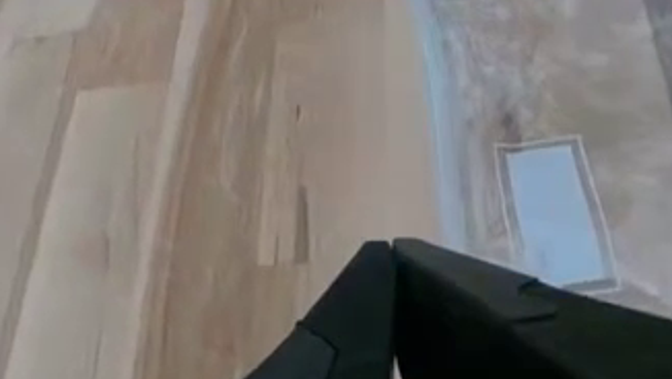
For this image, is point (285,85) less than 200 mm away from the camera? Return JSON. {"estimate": false}
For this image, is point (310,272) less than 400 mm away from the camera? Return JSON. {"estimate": true}
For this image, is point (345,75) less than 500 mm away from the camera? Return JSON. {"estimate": true}
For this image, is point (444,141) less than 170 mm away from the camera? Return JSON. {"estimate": false}
